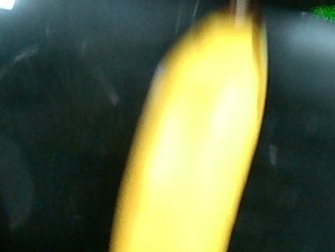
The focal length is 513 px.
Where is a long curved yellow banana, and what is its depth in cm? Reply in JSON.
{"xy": [181, 227], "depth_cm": 14.8}
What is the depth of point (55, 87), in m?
0.19
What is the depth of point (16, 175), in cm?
19.1
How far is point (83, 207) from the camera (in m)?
0.19
